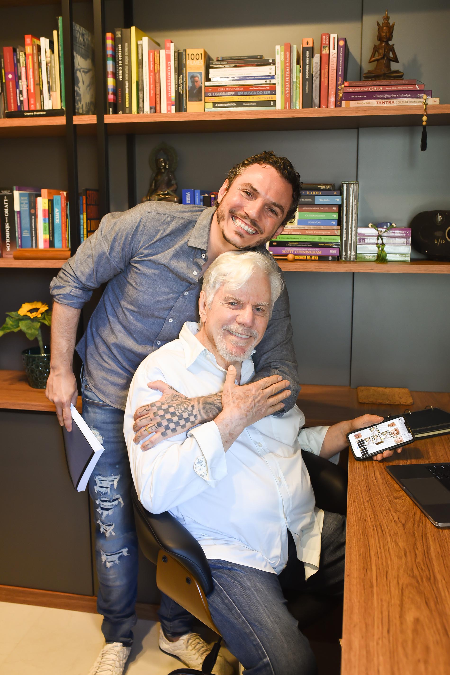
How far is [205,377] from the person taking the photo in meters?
1.56

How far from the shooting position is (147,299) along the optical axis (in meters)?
1.72

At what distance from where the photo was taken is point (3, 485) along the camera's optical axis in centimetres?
223

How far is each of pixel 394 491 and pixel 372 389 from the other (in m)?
1.01

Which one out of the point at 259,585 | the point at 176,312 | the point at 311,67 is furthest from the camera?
the point at 311,67

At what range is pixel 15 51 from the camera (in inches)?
87.7

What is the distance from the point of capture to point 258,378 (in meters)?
1.64

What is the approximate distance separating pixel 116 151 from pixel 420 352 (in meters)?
1.67

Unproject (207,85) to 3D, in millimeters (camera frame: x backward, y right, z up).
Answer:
(-2080, -68, 991)

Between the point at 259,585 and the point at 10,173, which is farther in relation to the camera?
the point at 10,173

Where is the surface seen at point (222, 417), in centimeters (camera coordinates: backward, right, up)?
(-138, -1, -21)

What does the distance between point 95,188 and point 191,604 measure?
1.84 meters

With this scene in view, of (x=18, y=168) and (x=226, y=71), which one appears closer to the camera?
(x=226, y=71)

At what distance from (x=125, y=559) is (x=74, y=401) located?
0.61 metres

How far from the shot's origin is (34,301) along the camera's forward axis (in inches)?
101

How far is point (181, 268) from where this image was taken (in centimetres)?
171

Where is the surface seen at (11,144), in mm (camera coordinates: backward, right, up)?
(-2531, -1022, 923)

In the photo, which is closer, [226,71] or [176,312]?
[176,312]

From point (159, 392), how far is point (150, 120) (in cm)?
118

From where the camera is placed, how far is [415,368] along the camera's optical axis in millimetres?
2398

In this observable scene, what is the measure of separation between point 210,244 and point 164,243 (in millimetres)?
152

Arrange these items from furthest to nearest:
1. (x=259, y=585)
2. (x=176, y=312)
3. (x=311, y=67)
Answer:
(x=311, y=67), (x=176, y=312), (x=259, y=585)

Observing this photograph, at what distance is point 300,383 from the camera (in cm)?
250
